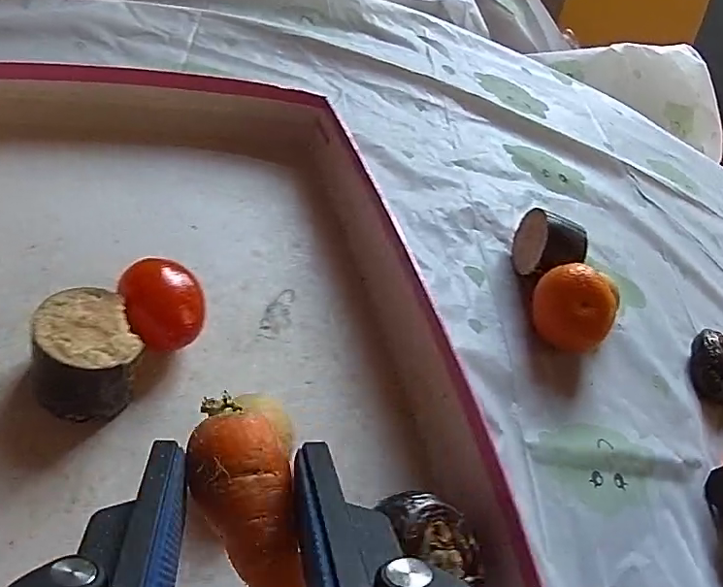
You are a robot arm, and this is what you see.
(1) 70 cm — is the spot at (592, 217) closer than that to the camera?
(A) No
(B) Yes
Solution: B
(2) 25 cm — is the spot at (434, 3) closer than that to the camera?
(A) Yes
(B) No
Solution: B
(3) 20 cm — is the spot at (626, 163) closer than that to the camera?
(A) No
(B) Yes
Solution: A
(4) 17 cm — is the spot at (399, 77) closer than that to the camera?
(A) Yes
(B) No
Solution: B
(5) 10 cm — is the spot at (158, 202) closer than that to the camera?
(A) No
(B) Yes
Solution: A
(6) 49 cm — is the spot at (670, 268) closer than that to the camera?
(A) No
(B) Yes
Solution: B
